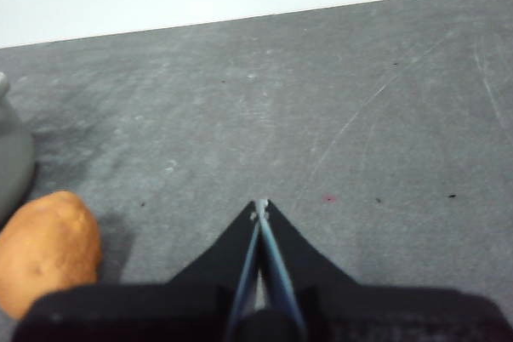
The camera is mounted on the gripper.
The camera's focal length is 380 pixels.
Q1. The potato at (43,250) sideways from the fingers: how far (mm)? Digits only. Use signs: + is right.
A1. -131

Q2. What left-right shift would put the TCP in line with the pot at (2,160) (mm)? Digits only. Use signs: + is right.
A2. -210

Q3. Check the wrist cam and decide if the hand goes up or down to aim at the potato at (43,250).
A3. down

Q4. how much further forward from the fingertips to the pot at (2,160)
Use mm. Digits only.
A4. 172

